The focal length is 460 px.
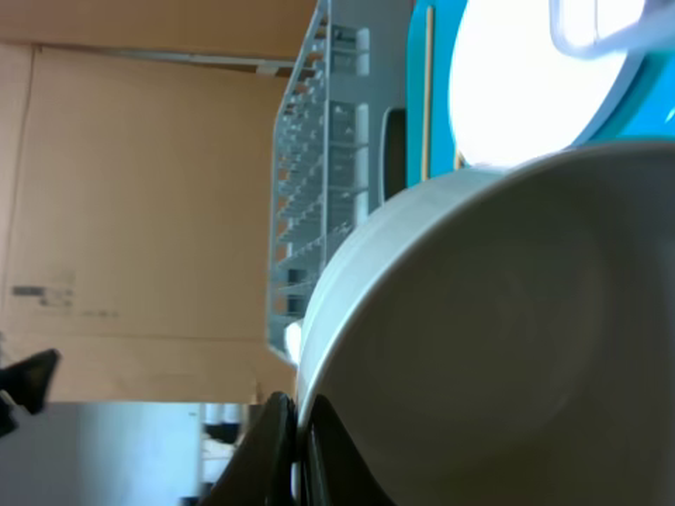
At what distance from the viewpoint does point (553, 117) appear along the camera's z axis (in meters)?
0.31

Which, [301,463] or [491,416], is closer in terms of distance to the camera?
[301,463]

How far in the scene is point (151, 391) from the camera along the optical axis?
1041 millimetres

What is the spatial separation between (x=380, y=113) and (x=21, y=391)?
0.52m

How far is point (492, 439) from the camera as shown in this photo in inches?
5.86

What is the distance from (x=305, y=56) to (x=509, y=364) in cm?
70.6

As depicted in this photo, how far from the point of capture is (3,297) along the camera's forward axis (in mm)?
959

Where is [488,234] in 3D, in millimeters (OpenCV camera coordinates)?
(44, -6, 137)

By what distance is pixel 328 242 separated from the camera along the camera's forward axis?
19.96 inches

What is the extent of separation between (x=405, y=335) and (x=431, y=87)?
41.3cm

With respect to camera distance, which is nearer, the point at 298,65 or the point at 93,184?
the point at 298,65

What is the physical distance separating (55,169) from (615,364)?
1.13 m

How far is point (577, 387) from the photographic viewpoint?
0.15m

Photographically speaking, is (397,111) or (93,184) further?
(93,184)

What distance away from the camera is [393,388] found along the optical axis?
13.9cm

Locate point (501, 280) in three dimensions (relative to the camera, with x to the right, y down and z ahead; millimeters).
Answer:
(50, 8, 145)

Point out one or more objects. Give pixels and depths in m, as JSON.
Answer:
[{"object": "small printed label", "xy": [41, 293], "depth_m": 0.978}, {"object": "cardboard panel", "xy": [132, 183], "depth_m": 1.023}]

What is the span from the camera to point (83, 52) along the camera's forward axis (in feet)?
3.25
